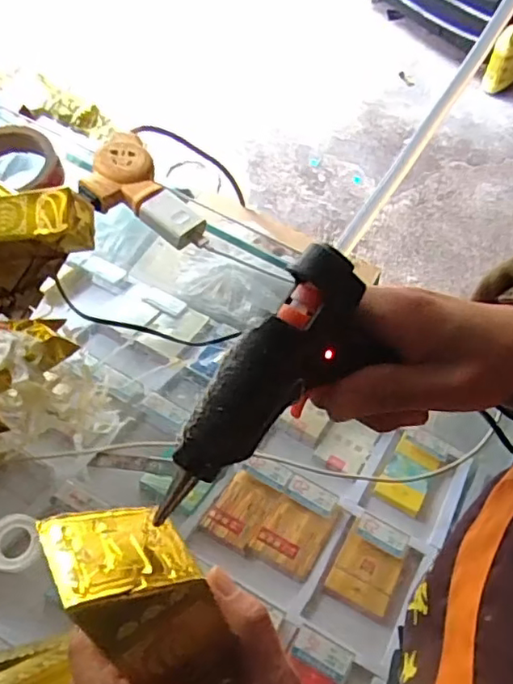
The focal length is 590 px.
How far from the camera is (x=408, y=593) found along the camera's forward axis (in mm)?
583

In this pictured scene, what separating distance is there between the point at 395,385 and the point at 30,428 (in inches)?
14.62

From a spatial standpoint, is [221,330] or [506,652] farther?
[221,330]

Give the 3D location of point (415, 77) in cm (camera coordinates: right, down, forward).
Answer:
(52.9, -87.2, 194.7)

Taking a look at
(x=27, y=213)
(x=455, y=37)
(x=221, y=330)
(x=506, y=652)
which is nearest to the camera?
(x=506, y=652)

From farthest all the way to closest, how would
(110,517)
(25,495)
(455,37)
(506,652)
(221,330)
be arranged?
(455,37) > (221,330) > (25,495) > (110,517) > (506,652)

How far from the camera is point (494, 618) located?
219 millimetres

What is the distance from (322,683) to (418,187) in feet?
5.040

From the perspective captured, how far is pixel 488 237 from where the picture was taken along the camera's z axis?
1.649m

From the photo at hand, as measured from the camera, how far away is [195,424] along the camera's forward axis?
222 millimetres

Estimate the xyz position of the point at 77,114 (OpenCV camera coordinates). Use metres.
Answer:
(-0.462, -0.596, 1.645)

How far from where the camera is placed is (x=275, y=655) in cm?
25.4

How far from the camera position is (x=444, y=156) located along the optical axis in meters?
1.814

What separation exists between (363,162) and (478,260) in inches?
18.65

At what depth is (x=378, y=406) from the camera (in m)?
0.252

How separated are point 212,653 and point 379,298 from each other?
164 mm

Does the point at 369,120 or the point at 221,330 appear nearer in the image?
the point at 221,330

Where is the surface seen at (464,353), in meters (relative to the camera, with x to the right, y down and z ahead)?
(0.093, 0.005, 0.255)

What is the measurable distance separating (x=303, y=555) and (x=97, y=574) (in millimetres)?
416

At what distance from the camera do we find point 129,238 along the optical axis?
877 millimetres

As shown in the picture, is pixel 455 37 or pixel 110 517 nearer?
pixel 110 517

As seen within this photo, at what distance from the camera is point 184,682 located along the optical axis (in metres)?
0.238

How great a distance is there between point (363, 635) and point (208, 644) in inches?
14.04
